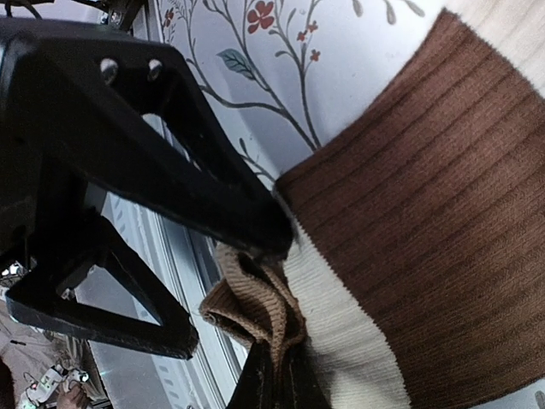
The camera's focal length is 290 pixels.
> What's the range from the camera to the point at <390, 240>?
around 6.6 cm
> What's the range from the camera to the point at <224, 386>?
around 13.2 cm
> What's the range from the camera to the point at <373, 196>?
around 6.9 cm
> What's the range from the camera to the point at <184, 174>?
around 6.1 cm
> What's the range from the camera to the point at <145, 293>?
around 11.0 cm
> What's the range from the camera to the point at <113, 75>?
around 6.4 cm
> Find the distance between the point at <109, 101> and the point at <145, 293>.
around 8.6 cm
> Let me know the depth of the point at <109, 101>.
around 4.9 cm
